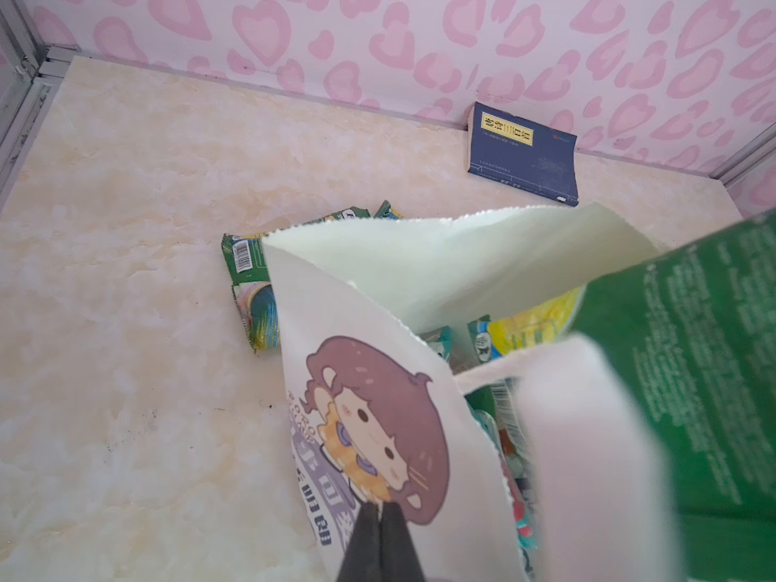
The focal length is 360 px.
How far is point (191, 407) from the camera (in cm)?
31.7
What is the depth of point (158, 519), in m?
0.28
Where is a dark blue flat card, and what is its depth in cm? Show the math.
Location: (524, 154)
Opposite edges: (467, 135), (574, 171)
Apparent size = sqrt((574 - 467)^2 + (171 - 135)^2) = 113 px
True size: about 18.9 cm
Distance = focal length * true size / apparent size = 360 * 18.9 / 113 = 60.2 cm
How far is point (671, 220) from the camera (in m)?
0.61
